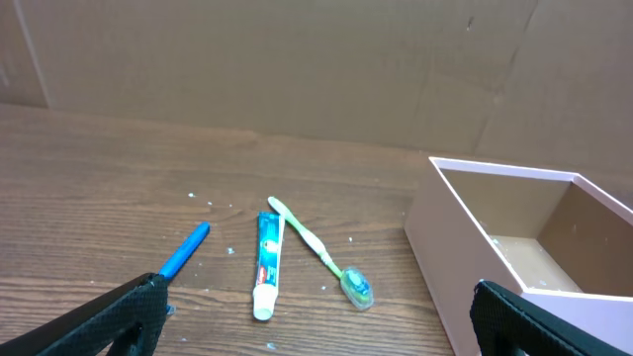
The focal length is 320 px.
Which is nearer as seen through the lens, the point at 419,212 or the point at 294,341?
the point at 294,341

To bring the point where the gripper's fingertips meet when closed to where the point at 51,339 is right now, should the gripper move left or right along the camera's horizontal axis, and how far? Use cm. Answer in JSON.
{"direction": "left", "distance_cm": 4.7}

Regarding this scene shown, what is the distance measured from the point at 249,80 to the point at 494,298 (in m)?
0.547

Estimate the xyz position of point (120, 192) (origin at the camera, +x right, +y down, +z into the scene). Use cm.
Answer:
(-24.7, 1.6, 39.7)

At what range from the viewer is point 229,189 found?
43.7 centimetres

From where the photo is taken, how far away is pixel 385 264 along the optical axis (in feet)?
1.152

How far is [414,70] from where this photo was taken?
0.567 m

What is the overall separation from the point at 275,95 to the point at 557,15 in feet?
1.617

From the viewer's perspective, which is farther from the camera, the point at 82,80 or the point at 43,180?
the point at 82,80

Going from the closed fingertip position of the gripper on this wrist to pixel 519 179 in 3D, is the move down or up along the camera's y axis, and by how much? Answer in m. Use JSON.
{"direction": "up", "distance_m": 0.033}

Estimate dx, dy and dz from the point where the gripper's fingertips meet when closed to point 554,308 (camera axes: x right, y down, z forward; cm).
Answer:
(15.3, 5.0, 11.0)

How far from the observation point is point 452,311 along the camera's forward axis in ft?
0.927

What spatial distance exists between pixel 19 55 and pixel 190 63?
28.0 centimetres

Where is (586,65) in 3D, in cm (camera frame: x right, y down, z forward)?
(48.3, -20.5, 57.3)

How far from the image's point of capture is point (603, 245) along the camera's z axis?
0.338m

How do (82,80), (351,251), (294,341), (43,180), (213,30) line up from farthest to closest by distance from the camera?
1. (82,80)
2. (213,30)
3. (43,180)
4. (351,251)
5. (294,341)

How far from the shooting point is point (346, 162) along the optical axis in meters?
0.553

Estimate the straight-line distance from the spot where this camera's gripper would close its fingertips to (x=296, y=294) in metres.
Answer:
0.220

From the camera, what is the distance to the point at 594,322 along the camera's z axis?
213mm

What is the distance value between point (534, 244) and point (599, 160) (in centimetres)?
43.0

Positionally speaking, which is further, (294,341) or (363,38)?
(363,38)

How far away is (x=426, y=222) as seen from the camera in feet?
1.151

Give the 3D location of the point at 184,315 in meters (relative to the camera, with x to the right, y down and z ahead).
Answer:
(-0.111, 0.114, 0.266)

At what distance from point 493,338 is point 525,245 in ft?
1.316

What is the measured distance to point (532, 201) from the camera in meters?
0.396

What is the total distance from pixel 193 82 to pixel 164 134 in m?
0.104

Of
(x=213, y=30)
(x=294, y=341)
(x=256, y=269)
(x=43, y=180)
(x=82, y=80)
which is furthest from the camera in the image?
(x=82, y=80)
